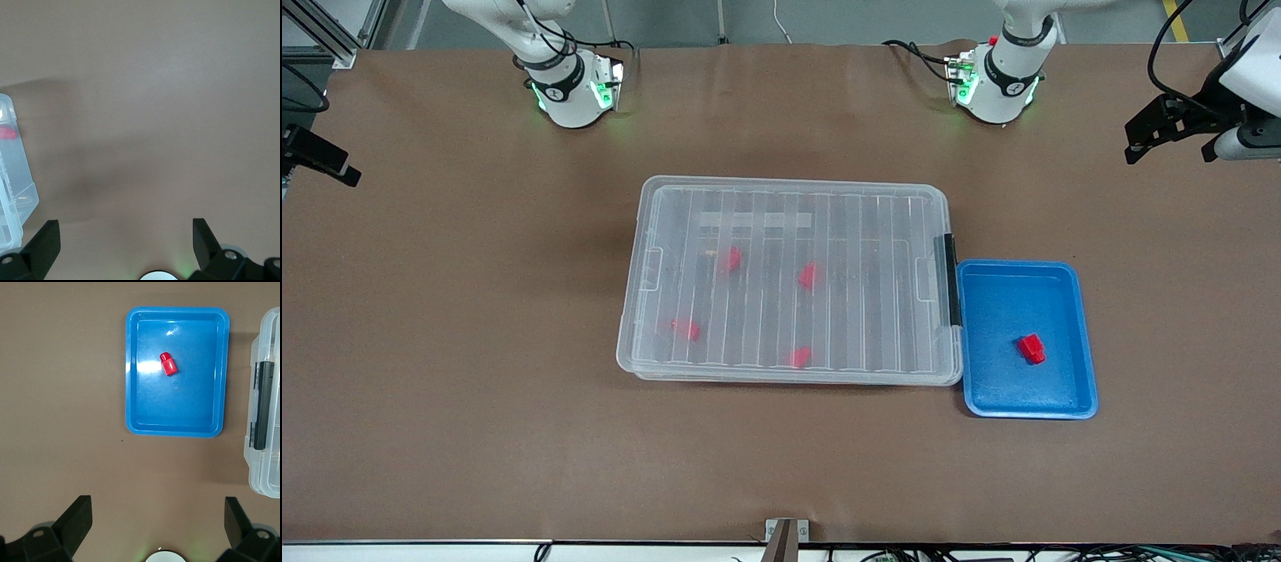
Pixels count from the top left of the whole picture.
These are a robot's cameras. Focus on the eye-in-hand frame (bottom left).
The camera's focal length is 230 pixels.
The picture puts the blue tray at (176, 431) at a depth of 62.3 cm.
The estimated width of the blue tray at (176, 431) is 26.3 cm.
